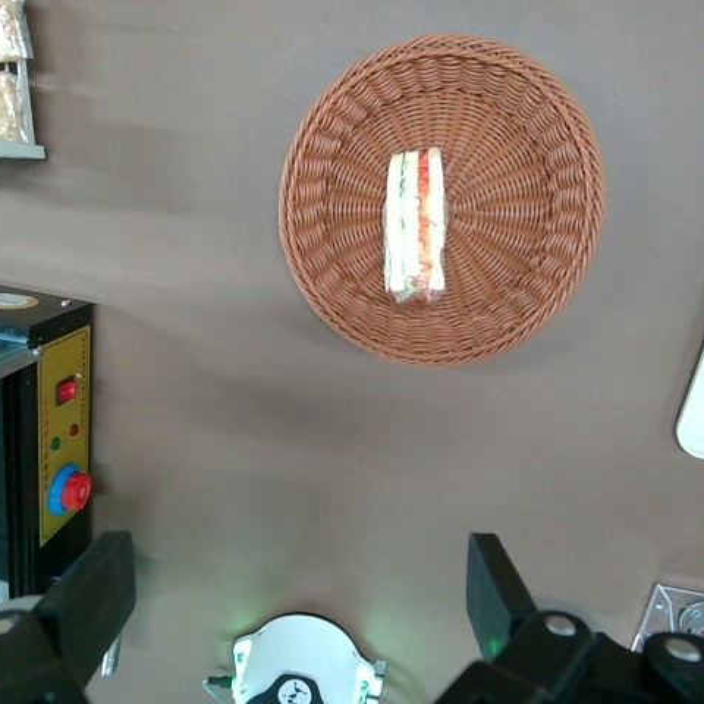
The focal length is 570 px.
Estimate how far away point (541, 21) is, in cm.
51.4
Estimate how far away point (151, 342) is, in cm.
64.8
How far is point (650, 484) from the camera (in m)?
0.63
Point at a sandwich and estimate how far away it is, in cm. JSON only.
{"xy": [415, 223], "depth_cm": 49.2}
